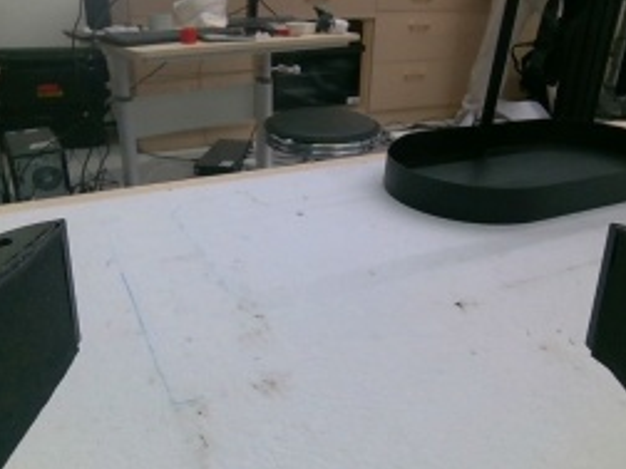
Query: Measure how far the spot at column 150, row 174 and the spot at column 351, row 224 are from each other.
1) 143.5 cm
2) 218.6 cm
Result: 2
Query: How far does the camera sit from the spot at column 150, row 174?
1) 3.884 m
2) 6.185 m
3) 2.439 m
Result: 3
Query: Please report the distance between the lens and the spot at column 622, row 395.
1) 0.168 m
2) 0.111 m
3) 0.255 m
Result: 3
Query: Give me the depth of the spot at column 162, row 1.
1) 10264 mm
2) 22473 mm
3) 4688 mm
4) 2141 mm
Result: 4
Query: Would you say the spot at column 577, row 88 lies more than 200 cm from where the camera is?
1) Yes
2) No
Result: 2
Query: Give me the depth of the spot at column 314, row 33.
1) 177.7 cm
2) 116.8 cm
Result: 1
